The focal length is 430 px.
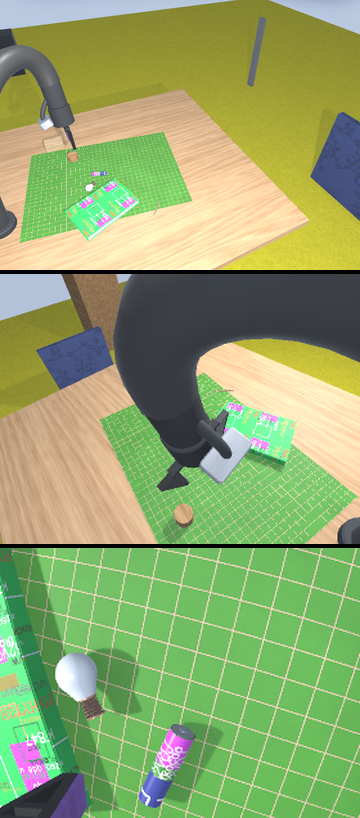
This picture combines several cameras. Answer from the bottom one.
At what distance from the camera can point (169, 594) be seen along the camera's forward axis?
0.217m

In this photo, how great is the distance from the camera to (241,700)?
218 mm

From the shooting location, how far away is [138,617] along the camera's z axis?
225mm

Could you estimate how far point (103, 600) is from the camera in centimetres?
22.9

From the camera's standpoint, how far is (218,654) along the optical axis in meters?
0.216

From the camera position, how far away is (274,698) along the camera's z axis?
0.213 metres
